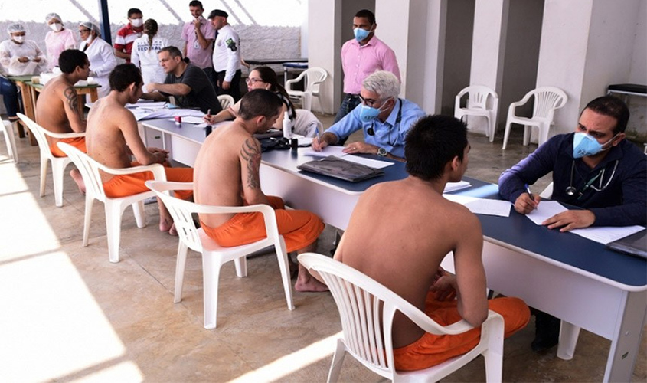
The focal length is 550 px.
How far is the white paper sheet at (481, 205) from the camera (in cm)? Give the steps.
Edges: (445, 198), (511, 207)
Real size ≈ 29.2 cm
Size in pixels = √((511 − 445)² + (207 − 198)²) = 67 px
Depth = focal length × real size ÷ size in pixels = 550 × 29.2 ÷ 67 = 239.7 cm
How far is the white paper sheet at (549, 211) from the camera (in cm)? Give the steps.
Edges: (525, 216), (567, 209)
Real size ≈ 18.1 cm
Size in pixels = √((567 − 525)² + (216 − 209)²) = 43 px
Depth = focal length × real size ÷ size in pixels = 550 × 18.1 ÷ 43 = 231.5 cm
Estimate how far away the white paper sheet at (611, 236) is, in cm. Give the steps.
Edges: (569, 231), (645, 228)
Real size ≈ 29.1 cm
Size in pixels = √((645 − 569)² + (231 − 228)²) = 76 px
Depth = focal length × real size ÷ size in pixels = 550 × 29.1 ÷ 76 = 210.6 cm
